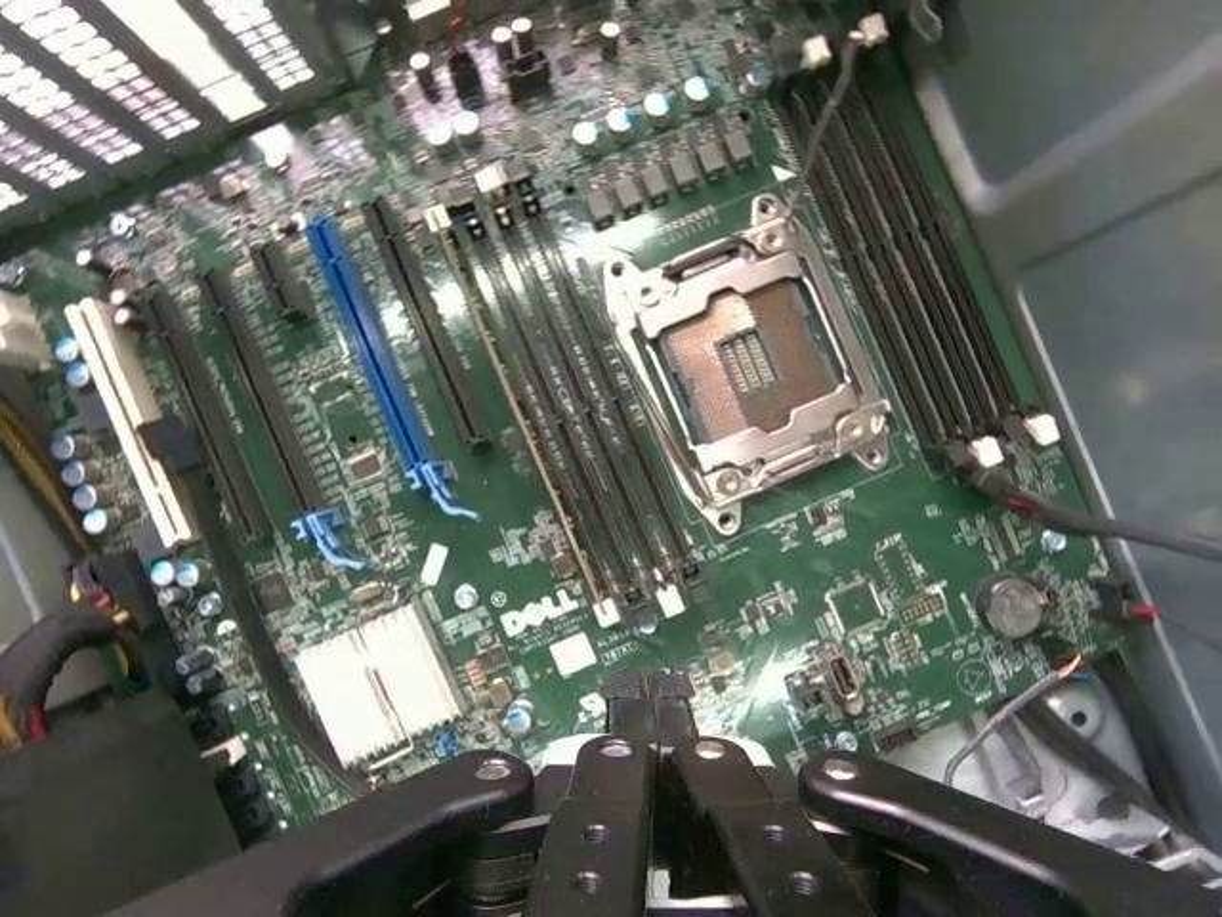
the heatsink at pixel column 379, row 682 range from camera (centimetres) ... 24.8
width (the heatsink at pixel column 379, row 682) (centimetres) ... 4.6
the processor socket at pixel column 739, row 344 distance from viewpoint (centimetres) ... 25.8
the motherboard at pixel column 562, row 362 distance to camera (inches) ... 10.0
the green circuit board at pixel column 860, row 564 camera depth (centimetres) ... 26.0
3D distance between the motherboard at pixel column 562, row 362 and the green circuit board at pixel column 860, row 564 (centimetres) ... 12.4
